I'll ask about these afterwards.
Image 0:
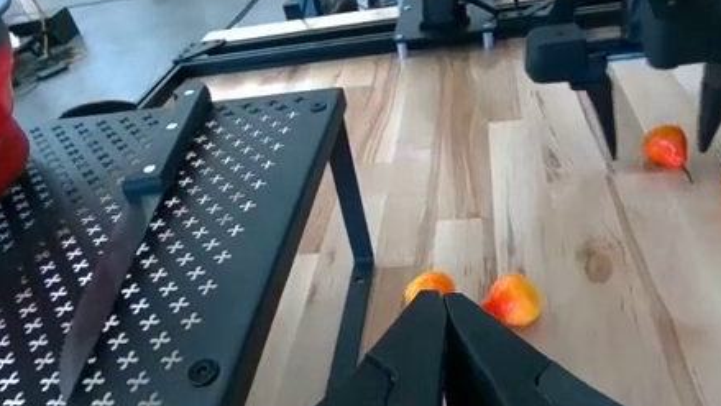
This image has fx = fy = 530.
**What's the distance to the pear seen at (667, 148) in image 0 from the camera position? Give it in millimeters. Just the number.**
393

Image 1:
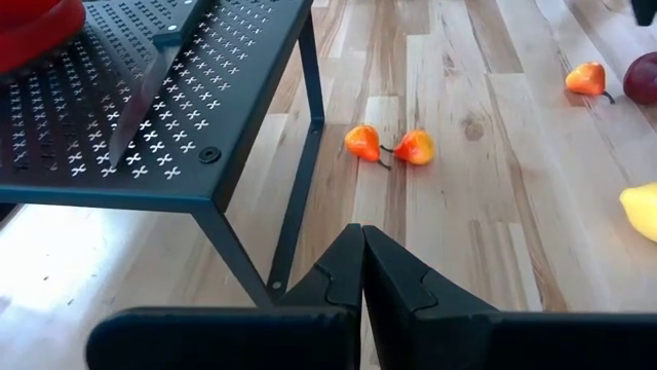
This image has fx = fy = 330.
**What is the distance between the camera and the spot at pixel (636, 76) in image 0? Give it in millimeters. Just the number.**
532

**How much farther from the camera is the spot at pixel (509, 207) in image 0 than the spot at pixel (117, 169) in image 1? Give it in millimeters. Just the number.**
263

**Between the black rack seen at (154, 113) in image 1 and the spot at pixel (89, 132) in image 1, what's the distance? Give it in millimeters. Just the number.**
31

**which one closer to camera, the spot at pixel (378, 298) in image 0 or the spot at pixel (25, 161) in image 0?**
spot at pixel (25, 161) in image 0

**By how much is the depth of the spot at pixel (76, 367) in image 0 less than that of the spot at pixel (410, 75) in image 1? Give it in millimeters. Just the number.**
235

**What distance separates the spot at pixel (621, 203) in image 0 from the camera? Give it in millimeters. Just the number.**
383

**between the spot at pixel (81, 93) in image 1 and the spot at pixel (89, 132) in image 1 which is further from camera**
spot at pixel (81, 93) in image 1

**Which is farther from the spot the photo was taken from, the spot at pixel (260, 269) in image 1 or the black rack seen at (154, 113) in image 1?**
spot at pixel (260, 269) in image 1

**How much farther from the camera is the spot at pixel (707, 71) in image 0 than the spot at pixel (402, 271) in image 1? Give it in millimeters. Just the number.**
308

